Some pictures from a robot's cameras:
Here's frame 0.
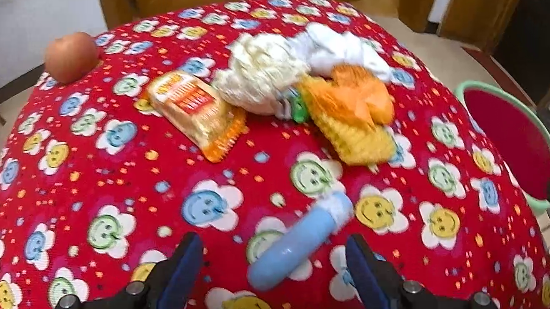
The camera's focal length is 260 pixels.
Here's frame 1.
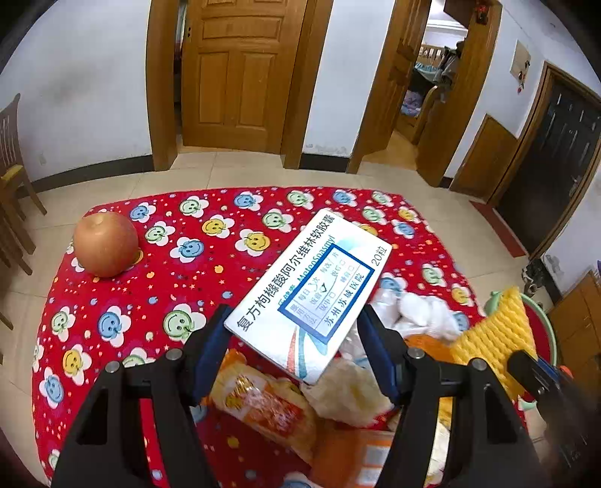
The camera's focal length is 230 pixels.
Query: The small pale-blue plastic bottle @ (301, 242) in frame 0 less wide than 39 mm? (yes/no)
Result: yes
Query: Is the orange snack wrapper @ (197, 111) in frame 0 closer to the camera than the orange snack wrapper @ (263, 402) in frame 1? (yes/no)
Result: no
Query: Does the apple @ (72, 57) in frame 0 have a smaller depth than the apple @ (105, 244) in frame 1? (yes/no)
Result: no
